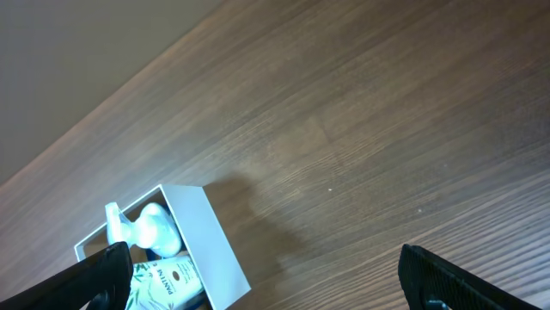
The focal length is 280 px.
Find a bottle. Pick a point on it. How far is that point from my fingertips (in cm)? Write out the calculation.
Where the fingertips would meet: pixel (271, 256), depth ≈ 9.5 cm
Bottle: pixel (151, 232), depth ≈ 35.3 cm
Forward = object depth − fingertip depth = 35.3 − 9.5 = 25.8 cm
Right of the fingertips ≈ -15.3 cm
Down from the fingertips ≈ 6.5 cm
Straight-line distance = √(forward² + right² + down²) = √(25.8² + (-15.3)² + 6.5²) = 30.7 cm
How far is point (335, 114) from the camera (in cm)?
42.3
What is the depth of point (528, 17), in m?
0.360
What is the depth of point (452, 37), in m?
0.385
